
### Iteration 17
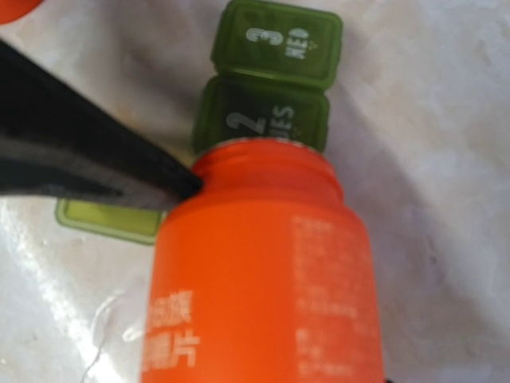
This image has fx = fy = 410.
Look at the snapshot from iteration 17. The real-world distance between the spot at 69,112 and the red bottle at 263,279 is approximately 4.2 cm.
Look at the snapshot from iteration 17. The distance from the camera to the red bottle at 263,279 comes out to 6.8 cm.

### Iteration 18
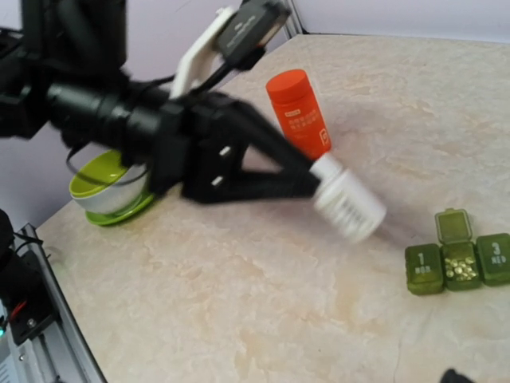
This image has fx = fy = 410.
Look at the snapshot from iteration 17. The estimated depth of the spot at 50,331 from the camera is 14.2 cm.
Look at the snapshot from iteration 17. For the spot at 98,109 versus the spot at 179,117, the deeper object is the spot at 179,117.
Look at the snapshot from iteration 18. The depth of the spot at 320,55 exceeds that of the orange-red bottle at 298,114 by 30.2 cm.
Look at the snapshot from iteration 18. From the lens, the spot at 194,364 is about 34.9 cm away.
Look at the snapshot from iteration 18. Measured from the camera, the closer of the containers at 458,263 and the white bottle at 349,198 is the white bottle.
